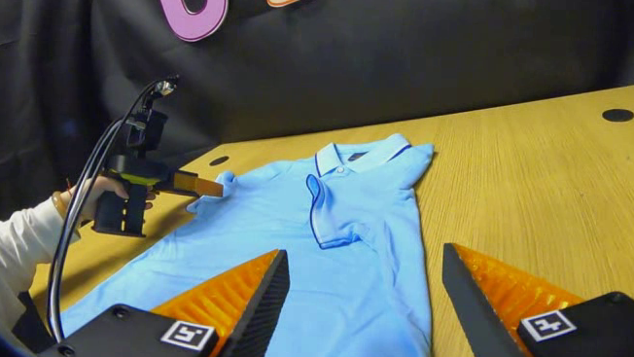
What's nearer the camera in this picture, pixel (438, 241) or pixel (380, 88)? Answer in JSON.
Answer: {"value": "pixel (438, 241)"}
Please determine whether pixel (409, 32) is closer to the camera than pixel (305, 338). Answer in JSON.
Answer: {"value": false}
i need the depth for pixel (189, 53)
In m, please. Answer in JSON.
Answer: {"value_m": 0.722}
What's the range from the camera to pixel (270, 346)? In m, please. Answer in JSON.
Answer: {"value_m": 0.230}
